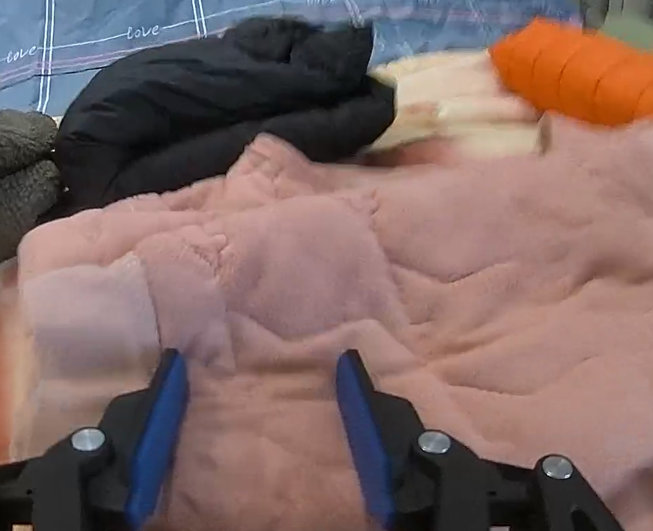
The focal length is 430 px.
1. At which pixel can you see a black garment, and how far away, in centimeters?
(231, 103), 25 cm
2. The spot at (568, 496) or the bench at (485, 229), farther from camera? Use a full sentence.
I can't see the bench here.
